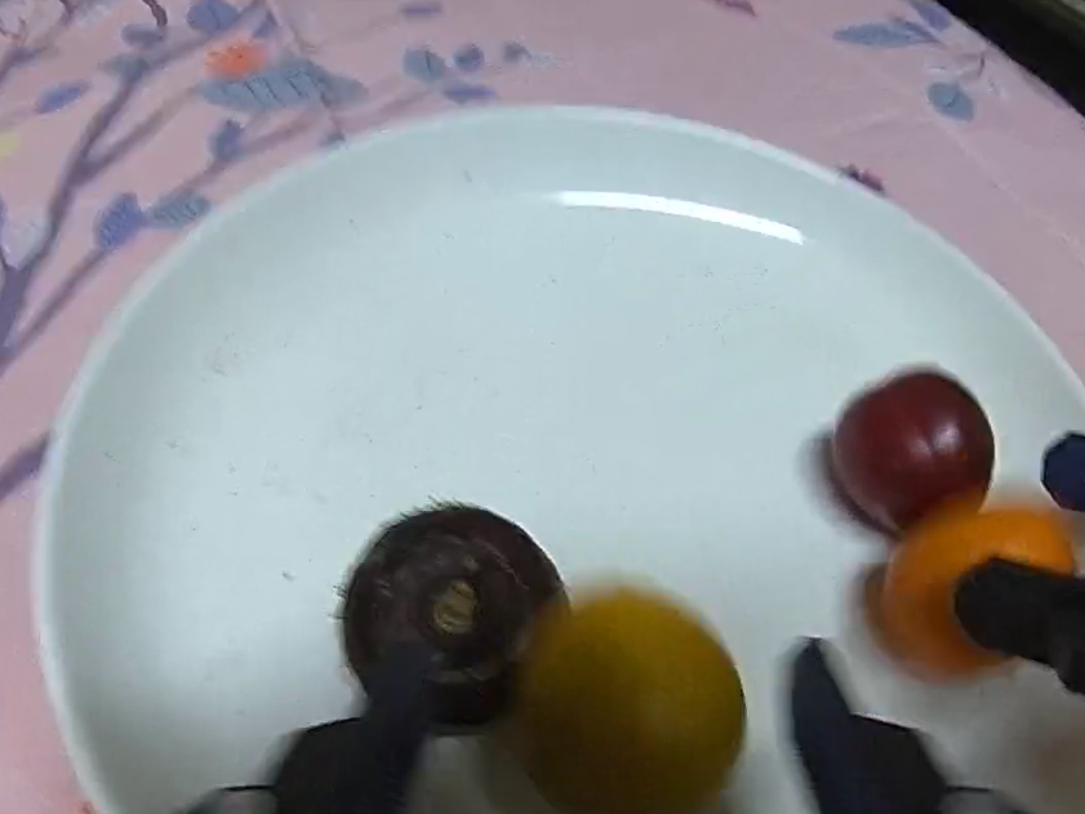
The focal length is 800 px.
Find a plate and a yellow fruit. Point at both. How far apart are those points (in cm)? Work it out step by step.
Plate: pixel (489, 285), depth ≈ 21.5 cm
Yellow fruit: pixel (631, 711), depth ≈ 11.8 cm
Offset in the image plane ≈ 9.4 cm
Depth offset = 21.5 - 11.8 = 9.7 cm
Total distance = √(offset in the image plane² + depth offset²) = √(9.4² + 9.7²) = 13.5 cm
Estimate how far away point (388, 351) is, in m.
0.20
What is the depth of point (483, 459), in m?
0.19
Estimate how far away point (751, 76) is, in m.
0.33
